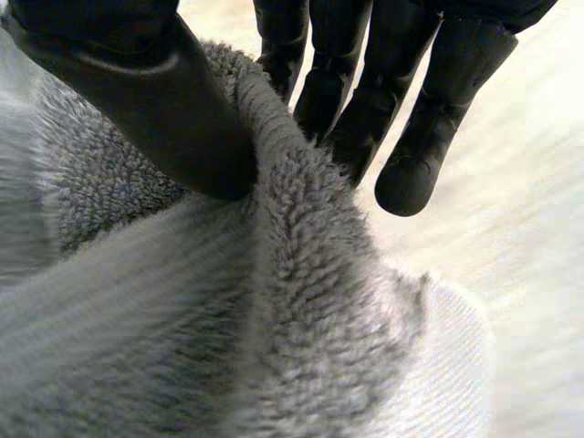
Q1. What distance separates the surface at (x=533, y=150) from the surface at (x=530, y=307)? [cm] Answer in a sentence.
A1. The segment joining the surface at (x=533, y=150) and the surface at (x=530, y=307) has a length of 19.0 cm.

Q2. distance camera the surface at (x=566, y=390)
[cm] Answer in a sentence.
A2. From where the picture was taken, the surface at (x=566, y=390) is about 39.6 cm away.

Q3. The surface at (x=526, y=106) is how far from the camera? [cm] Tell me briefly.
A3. The depth of the surface at (x=526, y=106) is 44.5 cm.

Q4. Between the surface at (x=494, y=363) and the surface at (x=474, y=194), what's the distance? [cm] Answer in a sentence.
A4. The straight-line distance between the surface at (x=494, y=363) and the surface at (x=474, y=194) is 20.5 cm.

